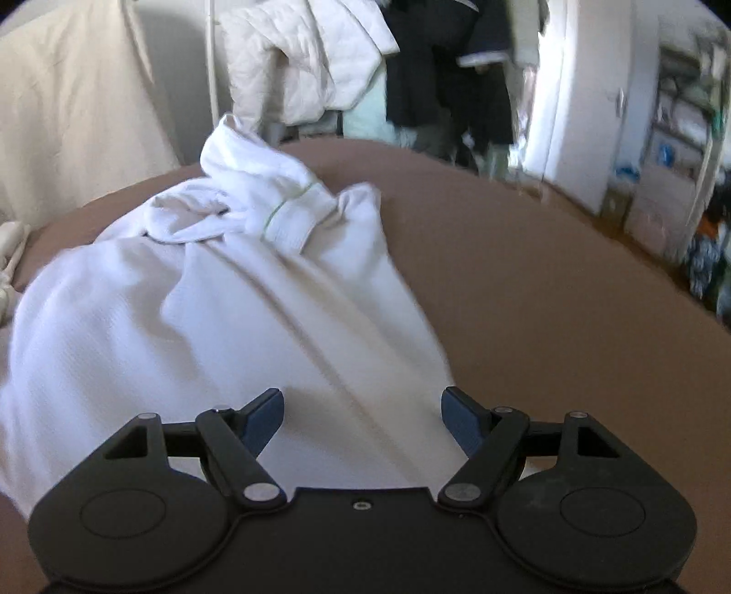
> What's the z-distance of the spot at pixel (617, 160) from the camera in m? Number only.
2.23
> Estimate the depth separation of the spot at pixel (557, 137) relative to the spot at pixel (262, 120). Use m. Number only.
1.71
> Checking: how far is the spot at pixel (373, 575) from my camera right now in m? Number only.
0.04
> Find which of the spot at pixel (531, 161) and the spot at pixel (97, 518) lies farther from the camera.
spot at pixel (531, 161)
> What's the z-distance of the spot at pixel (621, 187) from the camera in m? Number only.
2.23
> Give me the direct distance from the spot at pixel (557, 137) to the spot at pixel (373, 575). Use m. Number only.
3.71
